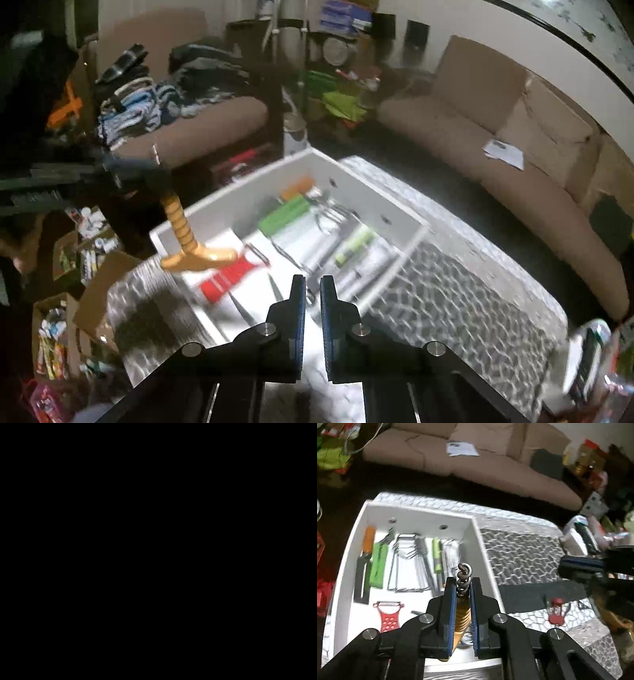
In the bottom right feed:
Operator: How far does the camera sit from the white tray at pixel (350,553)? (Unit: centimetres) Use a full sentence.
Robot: The white tray at pixel (350,553) has a depth from the camera of 31.4cm.
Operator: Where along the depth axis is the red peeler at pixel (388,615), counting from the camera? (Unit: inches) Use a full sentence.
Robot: The red peeler at pixel (388,615) is at a depth of 13.8in.
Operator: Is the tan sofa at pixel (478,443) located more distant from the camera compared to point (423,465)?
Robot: Yes
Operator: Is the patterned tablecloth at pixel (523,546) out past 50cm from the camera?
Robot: Yes
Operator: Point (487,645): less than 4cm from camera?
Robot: No
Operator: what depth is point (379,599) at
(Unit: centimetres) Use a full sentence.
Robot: Point (379,599) sits 36.9cm from the camera.
